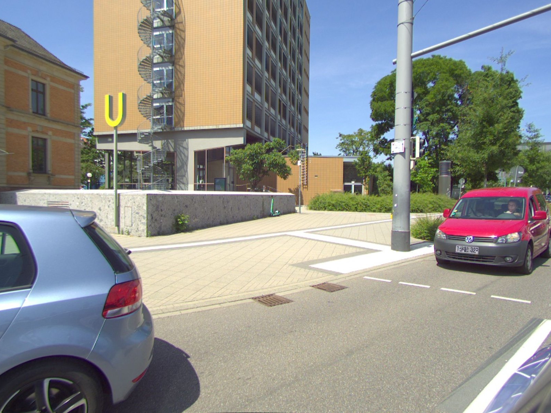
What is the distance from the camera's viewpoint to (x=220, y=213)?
14488 mm

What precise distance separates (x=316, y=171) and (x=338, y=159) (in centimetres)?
243

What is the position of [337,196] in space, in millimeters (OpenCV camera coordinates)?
(5047, -767, 28597)

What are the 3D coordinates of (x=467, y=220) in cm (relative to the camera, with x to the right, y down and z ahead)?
(427, 31, 799)

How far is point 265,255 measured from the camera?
8489 mm

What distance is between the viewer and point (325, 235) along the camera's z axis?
1211 cm

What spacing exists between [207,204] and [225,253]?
5.38 metres

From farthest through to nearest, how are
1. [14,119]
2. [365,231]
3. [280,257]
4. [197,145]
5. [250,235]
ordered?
[197,145], [14,119], [365,231], [250,235], [280,257]

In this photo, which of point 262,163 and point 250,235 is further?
point 262,163

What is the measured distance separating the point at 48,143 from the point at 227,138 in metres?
15.4

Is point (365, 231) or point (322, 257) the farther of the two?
point (365, 231)

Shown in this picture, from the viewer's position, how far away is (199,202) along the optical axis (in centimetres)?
1307

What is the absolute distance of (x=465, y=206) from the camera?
9.52 meters

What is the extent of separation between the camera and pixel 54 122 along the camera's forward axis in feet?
83.7

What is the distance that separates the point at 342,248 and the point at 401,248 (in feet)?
5.37

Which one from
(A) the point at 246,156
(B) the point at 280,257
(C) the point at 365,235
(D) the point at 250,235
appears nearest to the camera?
(B) the point at 280,257

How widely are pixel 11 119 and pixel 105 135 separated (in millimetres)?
14887

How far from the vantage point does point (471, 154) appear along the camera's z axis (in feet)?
51.0

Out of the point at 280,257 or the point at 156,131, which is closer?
the point at 280,257

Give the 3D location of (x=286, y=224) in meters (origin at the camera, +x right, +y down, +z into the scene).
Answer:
(0.48, 0.76, 15.00)

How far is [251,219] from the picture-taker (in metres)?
16.8

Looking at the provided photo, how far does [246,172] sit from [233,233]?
63.7ft

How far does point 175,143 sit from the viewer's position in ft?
115
